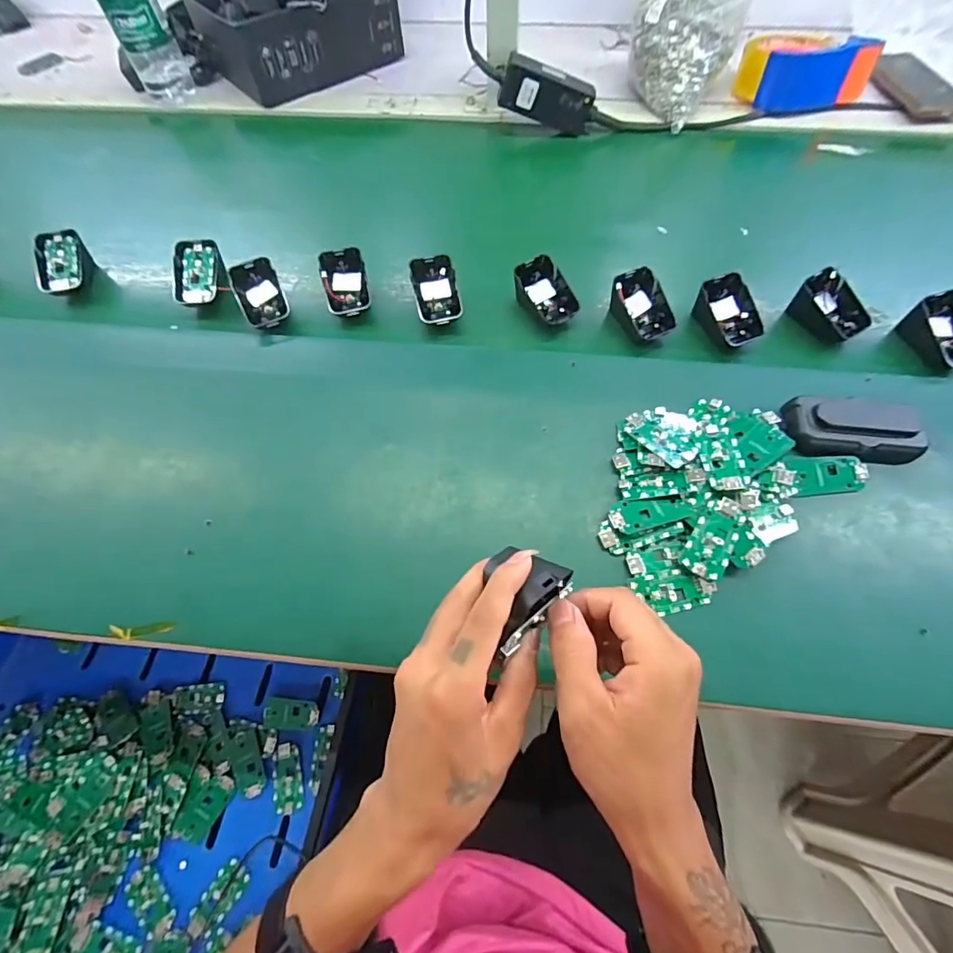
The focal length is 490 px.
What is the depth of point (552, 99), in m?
0.595
